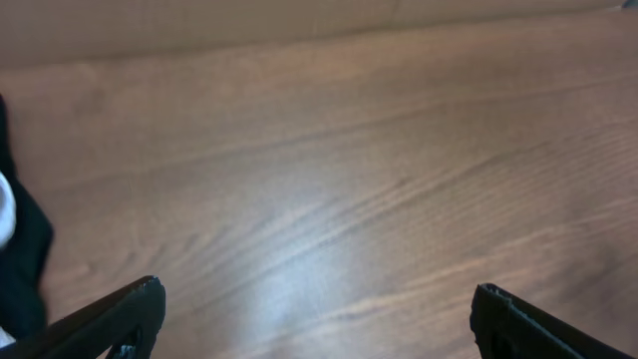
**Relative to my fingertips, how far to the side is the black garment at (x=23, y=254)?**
26.5 centimeters to the left

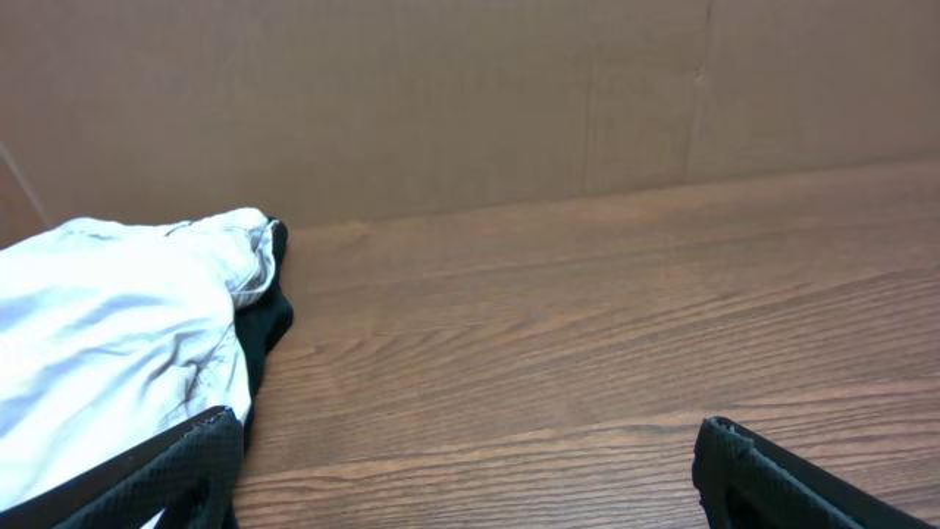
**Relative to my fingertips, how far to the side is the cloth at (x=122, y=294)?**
23.4 centimeters to the left

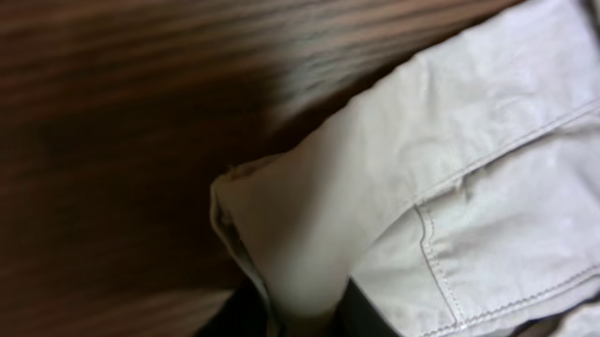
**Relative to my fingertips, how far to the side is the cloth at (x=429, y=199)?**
4.3 centimeters to the right

